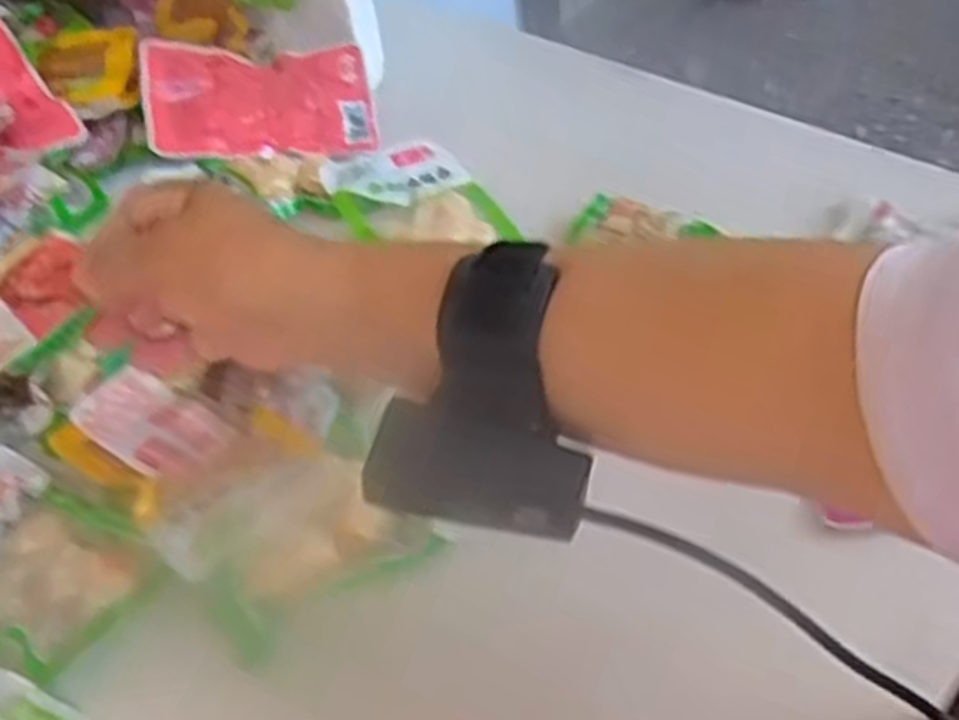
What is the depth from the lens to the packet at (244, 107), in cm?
68.9
